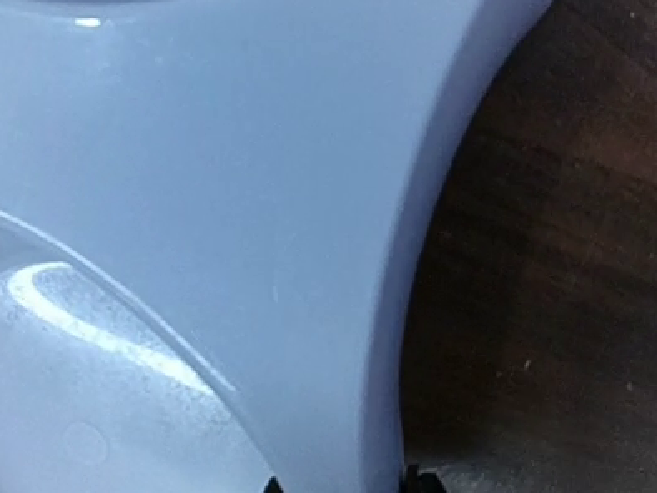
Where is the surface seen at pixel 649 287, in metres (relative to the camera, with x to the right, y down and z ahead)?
(0.070, 0.010, 0.111)

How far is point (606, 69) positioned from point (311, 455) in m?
0.096

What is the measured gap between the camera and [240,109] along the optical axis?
0.202 ft

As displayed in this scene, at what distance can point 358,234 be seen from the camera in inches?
2.42

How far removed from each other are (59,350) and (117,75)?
0.262 ft

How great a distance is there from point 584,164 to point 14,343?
135 millimetres

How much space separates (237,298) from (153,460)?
7.7 centimetres

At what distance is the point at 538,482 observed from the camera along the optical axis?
119mm

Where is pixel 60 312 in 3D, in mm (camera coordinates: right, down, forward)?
(-60, 16, 117)

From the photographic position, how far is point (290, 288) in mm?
63

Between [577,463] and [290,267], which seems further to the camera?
[577,463]

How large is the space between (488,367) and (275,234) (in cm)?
7.3

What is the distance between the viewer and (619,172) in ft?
0.355

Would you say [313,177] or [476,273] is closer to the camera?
[313,177]

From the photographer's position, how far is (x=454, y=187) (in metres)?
0.112

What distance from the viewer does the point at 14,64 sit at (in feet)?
0.213

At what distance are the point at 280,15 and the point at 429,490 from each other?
0.074m

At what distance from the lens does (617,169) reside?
0.108 m

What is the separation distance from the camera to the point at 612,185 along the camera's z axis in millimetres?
109

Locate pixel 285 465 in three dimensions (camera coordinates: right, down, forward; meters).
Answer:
(-0.005, 0.027, 0.066)
